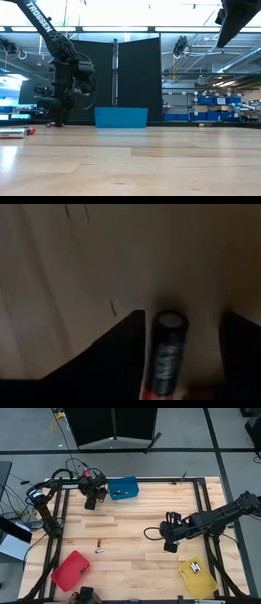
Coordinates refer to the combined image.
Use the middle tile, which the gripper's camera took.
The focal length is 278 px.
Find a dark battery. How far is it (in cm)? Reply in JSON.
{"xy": [166, 361], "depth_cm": 10.1}
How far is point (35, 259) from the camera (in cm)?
10.5
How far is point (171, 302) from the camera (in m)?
0.100
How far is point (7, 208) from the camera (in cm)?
9.9
